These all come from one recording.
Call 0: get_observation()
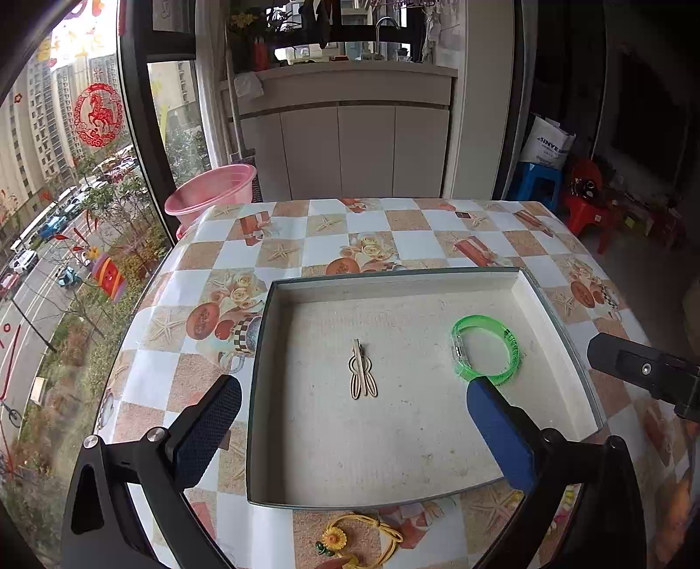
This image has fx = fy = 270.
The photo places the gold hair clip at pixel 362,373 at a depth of 23.1 cm.
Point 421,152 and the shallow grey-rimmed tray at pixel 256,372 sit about 143.5 cm from each other.
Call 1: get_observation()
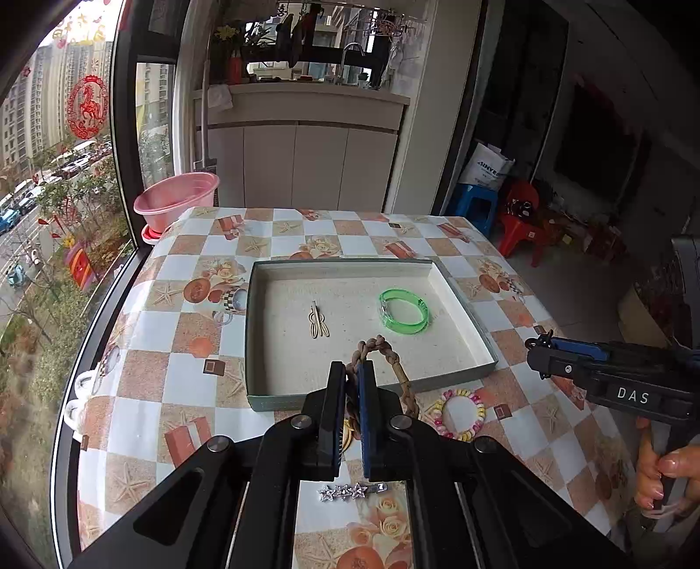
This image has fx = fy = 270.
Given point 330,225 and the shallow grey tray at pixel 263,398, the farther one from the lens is point 330,225.
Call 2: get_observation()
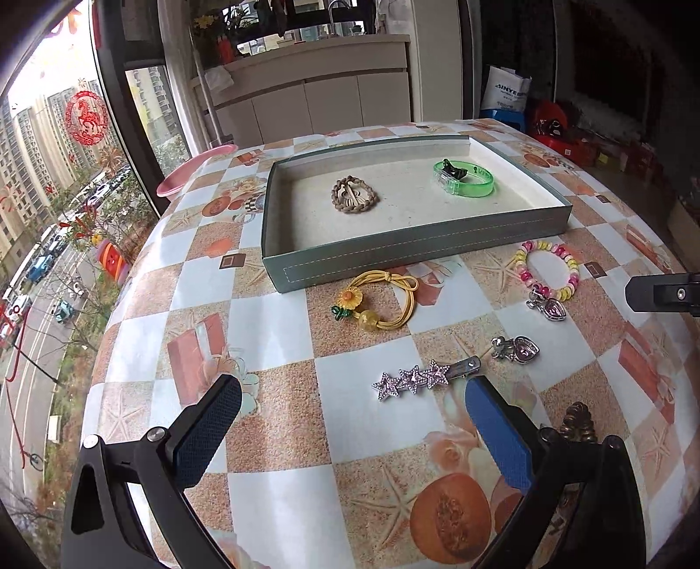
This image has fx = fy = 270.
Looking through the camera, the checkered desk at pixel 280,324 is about 18.5 cm away.
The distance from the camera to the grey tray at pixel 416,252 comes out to 19.9 cm.
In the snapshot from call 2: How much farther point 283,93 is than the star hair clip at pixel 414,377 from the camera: 93.8 cm.
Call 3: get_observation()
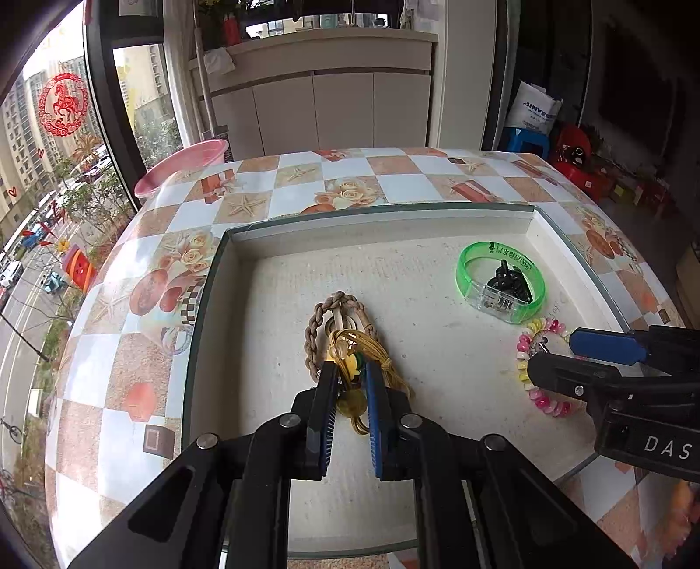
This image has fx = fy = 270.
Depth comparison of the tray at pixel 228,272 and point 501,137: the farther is point 501,137.
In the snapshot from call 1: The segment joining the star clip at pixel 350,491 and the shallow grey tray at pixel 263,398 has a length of 11.9 cm.
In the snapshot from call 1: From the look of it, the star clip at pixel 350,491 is 20.1 cm from the camera.
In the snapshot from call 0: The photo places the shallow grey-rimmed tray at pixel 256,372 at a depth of 20.0 cm.
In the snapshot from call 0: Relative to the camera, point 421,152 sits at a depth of 126.6 cm.
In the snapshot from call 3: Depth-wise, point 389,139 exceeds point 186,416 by 114.2 cm.
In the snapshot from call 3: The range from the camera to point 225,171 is 34.2 cm.
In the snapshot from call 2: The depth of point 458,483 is 10.7 cm.
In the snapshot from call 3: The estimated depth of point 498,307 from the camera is 16.6 cm.
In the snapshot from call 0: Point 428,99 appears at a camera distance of 103.6 cm.
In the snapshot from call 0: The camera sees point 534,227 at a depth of 40.1 cm.
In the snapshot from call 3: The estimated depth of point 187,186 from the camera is 31.8 cm.
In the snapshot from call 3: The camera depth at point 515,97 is 95.7 cm.
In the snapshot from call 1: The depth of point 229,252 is 42.2 cm.
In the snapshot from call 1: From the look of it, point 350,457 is 22.9 cm from the camera.
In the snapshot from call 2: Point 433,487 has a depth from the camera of 10.8 cm.
